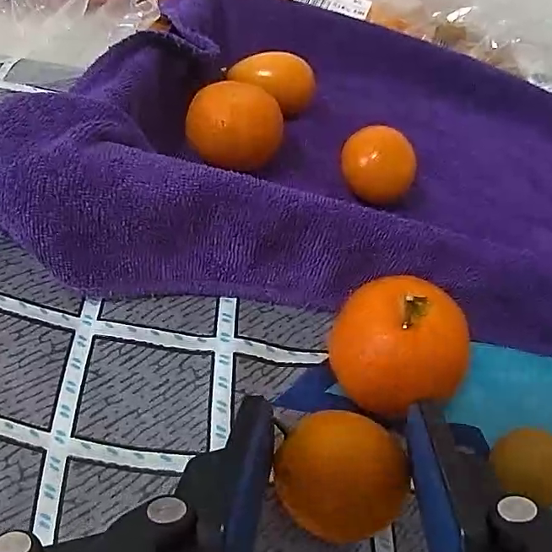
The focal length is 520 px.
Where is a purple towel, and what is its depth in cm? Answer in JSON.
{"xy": [87, 175], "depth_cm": 12.7}
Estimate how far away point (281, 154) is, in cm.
21.9
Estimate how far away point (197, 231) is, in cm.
14.7
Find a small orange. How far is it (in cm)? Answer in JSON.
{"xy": [232, 126], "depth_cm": 18.7}
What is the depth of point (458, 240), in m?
0.162
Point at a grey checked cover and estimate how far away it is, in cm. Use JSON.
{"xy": [73, 403], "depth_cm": 12.2}
